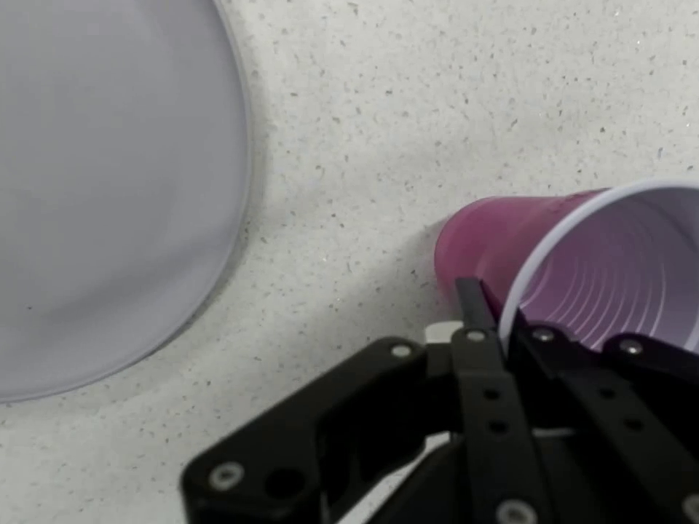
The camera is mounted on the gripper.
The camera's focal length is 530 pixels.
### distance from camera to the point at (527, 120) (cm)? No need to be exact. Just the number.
25

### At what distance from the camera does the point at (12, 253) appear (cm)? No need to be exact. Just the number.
25

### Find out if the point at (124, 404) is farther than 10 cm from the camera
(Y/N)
Y

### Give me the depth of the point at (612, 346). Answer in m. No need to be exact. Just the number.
0.12

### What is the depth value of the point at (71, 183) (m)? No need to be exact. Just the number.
0.24

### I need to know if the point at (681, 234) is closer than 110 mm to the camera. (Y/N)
N

